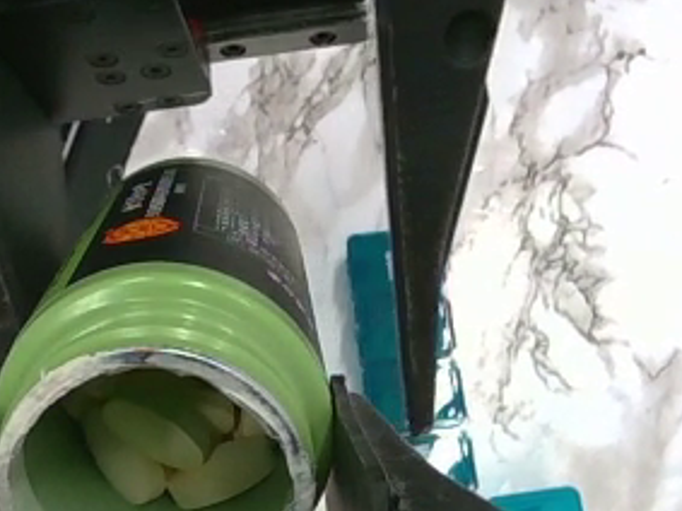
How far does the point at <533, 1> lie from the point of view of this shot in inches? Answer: 19.0 inches
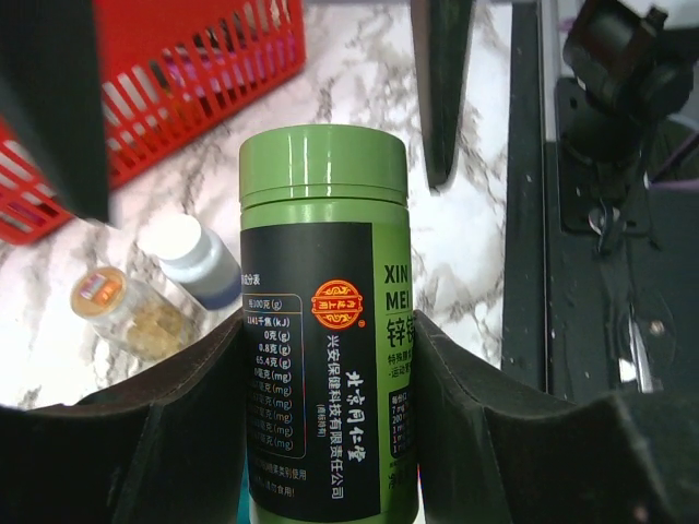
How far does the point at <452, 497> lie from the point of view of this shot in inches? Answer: 3.2 inches
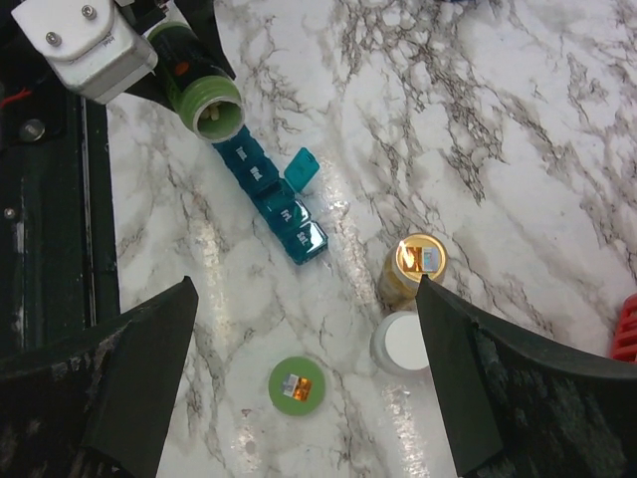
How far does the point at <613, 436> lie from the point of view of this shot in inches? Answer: 2.2 inches
